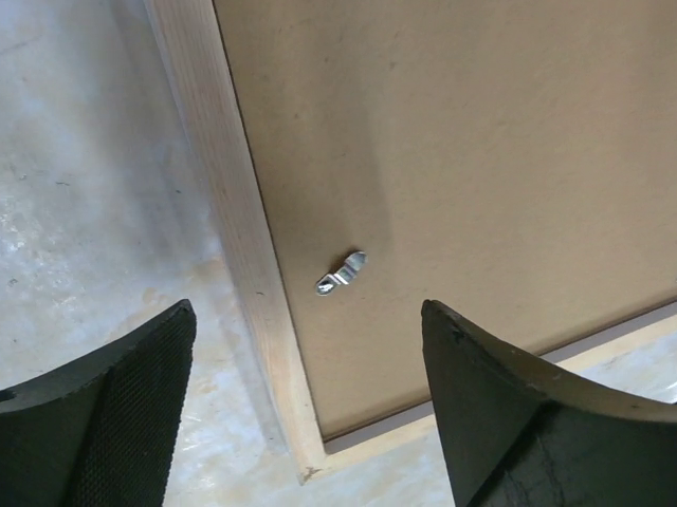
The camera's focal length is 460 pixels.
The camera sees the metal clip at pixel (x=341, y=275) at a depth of 0.184 m.
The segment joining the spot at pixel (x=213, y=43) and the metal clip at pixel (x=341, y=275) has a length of 0.096 m.
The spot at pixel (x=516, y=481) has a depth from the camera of 0.085 m.
